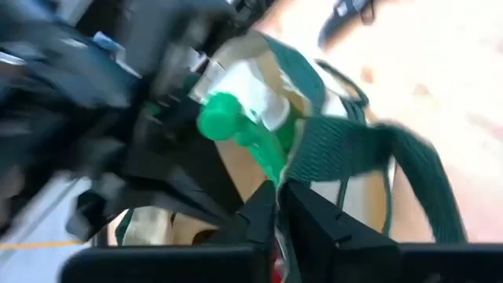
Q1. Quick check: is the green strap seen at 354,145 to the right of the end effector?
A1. yep

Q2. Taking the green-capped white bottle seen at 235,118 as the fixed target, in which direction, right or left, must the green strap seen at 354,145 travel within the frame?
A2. left

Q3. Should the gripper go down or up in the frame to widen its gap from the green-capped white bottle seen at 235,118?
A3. down

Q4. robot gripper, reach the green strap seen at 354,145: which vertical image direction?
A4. up

